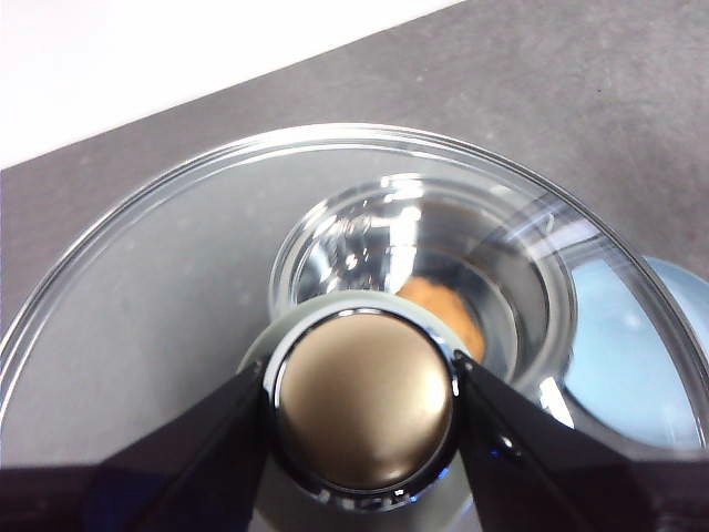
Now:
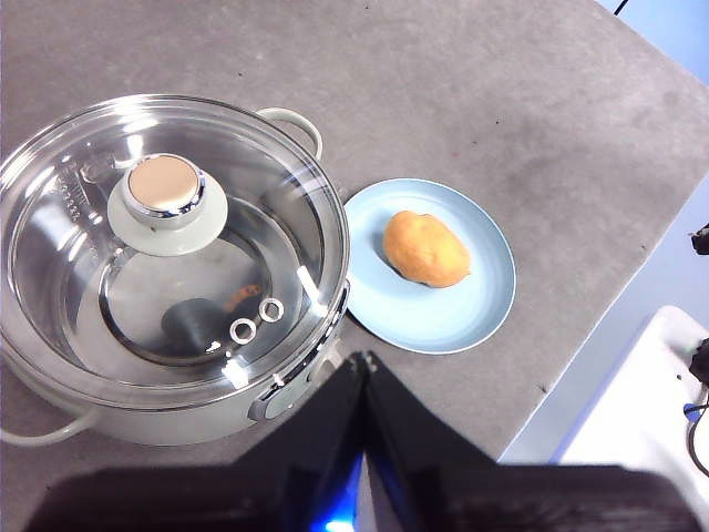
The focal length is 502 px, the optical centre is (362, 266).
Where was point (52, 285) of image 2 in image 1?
hidden
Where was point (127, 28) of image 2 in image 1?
[381, 112]
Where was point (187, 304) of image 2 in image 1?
hidden
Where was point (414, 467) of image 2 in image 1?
on the gripper
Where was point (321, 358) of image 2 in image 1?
hidden
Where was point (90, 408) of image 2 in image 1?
hidden
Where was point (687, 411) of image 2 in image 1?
out of view
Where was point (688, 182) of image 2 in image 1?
out of view
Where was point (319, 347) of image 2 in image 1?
hidden
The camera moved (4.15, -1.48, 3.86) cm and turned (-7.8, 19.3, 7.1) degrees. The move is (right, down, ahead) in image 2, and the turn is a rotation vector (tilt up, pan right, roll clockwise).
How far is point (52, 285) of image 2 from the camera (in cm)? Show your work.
In image 1: hidden, so can't triangulate
Depth by eye ≈ 35.8 cm
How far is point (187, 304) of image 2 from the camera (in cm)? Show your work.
In image 1: hidden, so can't triangulate
Depth by eye ≈ 42.5 cm
